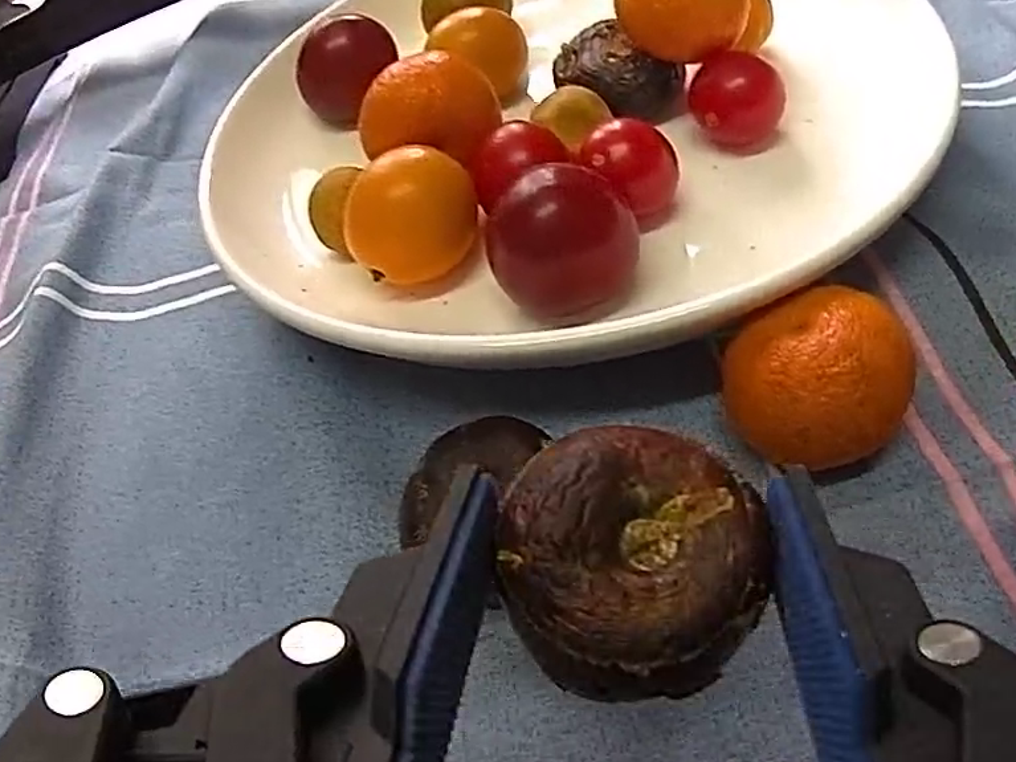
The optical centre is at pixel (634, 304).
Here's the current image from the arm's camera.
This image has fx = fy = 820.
Suppose the camera sits at the origin with axes x right, y down, z forward. Where, in cm, is the mandarin?
4.0, 1.8, 16.5
